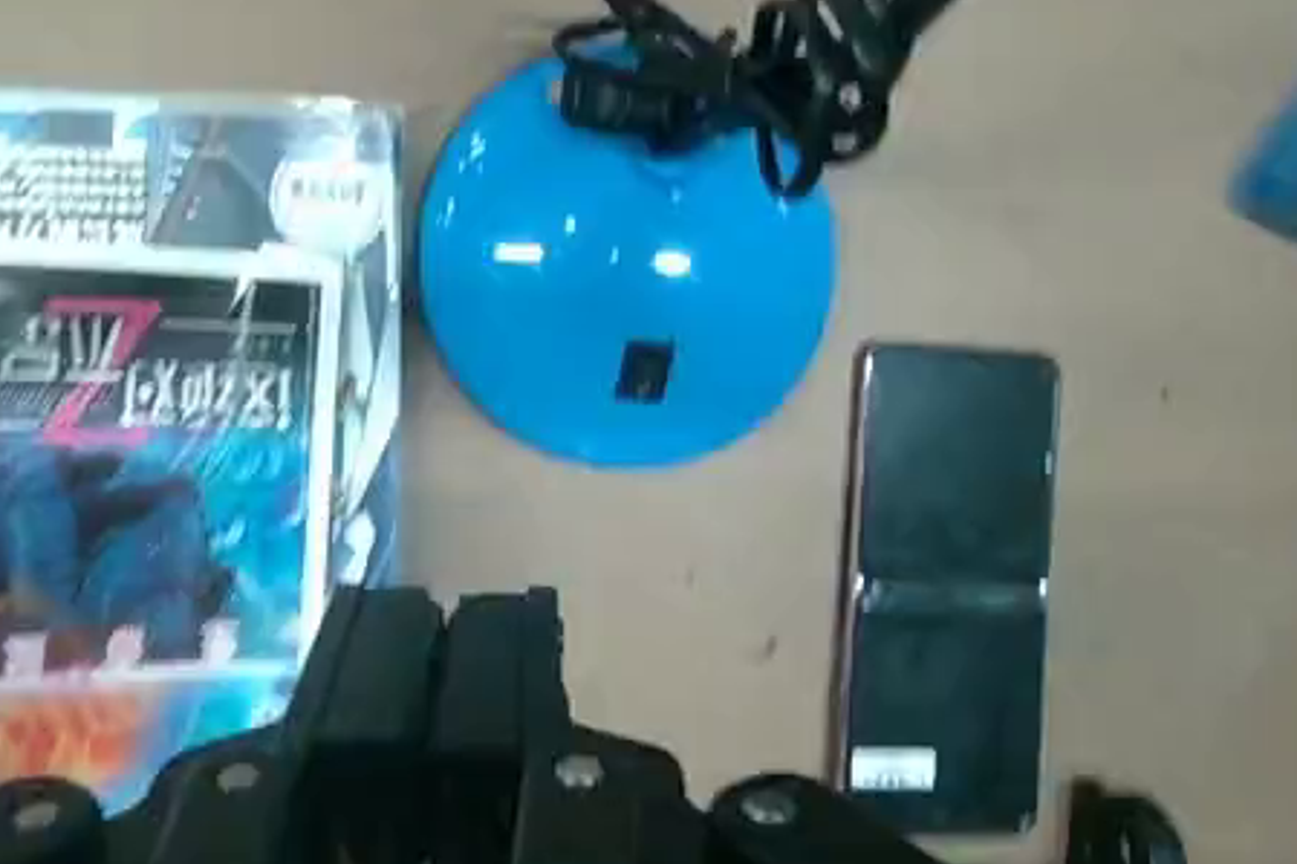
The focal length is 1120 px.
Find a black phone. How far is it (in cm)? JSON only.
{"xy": [940, 677], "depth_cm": 38.1}
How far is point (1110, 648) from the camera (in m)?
0.399
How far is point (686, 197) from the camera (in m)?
0.360
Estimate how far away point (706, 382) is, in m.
0.365
